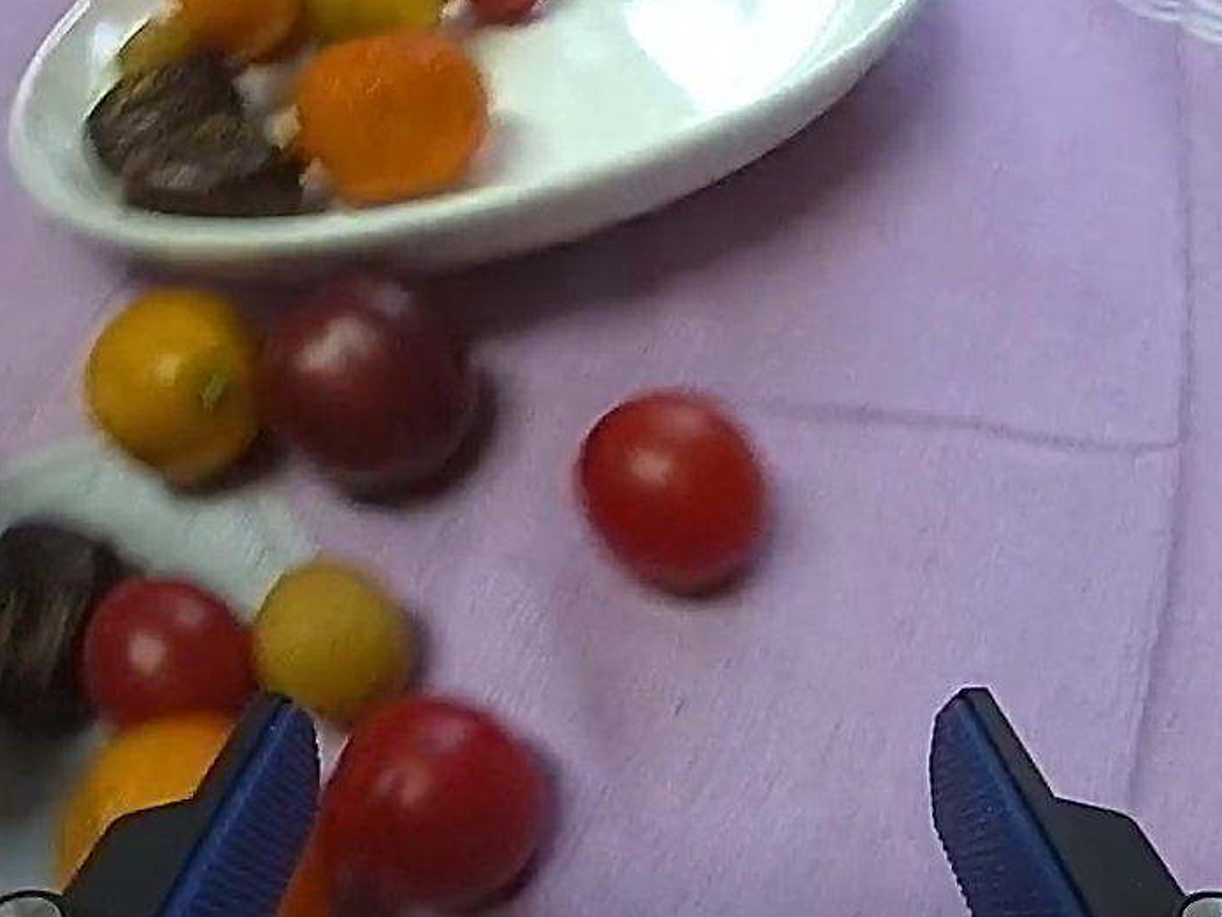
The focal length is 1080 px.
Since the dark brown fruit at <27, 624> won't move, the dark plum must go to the left in the image to meet it.
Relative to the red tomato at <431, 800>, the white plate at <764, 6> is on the right in the image.
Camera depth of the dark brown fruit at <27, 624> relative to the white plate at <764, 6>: closer.
